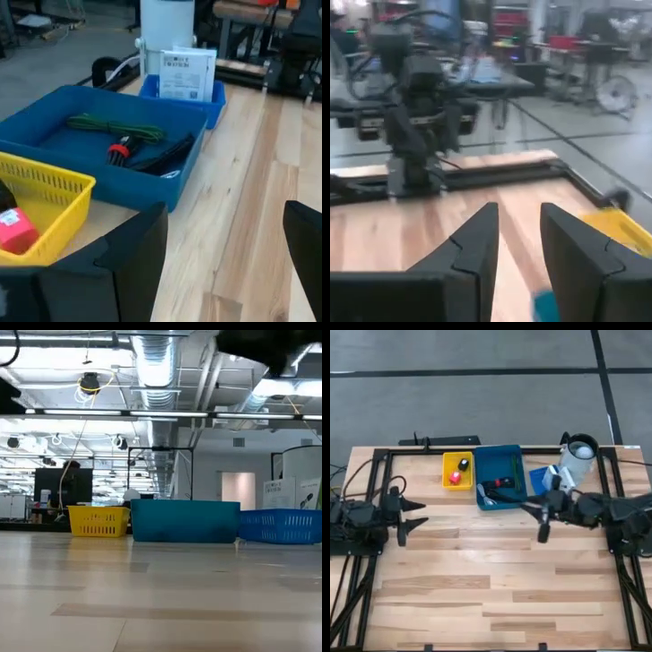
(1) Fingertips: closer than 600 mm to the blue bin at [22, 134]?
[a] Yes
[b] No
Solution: a
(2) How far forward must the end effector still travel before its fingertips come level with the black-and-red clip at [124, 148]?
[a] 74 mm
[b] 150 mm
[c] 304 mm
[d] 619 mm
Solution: c
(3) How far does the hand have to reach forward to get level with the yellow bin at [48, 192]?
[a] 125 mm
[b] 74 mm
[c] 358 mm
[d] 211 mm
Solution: d
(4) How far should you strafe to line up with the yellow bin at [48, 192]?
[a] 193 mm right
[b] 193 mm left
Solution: b
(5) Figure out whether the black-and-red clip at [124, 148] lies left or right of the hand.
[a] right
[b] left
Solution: b
